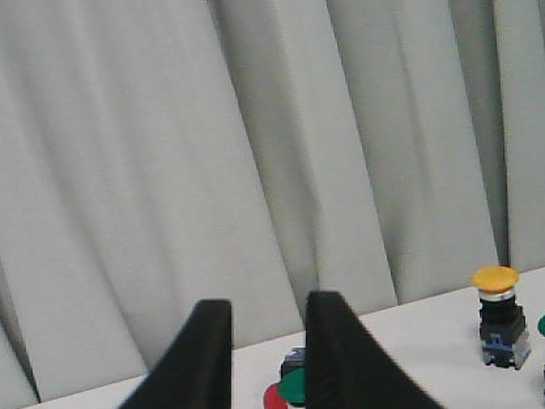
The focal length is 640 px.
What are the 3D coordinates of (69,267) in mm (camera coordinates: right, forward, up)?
(-198, 636, -61)

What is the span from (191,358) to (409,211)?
602mm

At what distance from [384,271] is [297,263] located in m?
0.095

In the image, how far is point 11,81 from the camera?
1.889ft

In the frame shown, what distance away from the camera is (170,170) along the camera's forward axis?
62.0 cm

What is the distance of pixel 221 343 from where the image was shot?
98mm

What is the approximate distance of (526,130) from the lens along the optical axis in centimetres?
64.3

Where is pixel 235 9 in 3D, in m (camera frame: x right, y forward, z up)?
(-0.035, 0.603, 0.185)

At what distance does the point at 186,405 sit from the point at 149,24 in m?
0.540

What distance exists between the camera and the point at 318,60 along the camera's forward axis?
596mm

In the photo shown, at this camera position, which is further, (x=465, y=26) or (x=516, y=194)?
(x=516, y=194)

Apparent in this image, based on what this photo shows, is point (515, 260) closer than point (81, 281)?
No

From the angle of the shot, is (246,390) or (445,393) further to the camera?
(246,390)

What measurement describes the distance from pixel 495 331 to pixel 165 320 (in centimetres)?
33.8

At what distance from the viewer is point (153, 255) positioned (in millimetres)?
664

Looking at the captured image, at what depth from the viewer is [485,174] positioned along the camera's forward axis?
0.678m

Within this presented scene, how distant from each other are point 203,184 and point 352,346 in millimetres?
540

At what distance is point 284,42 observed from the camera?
0.585 meters

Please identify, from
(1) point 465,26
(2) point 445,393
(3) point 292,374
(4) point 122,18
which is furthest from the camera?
(1) point 465,26

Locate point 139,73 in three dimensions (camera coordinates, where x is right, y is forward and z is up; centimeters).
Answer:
(-12.3, 59.1, 12.1)

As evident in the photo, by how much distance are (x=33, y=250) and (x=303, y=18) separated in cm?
33.8

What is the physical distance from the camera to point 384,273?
0.692 m

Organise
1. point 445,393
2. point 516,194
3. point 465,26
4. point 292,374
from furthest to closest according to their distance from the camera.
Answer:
point 516,194, point 465,26, point 445,393, point 292,374
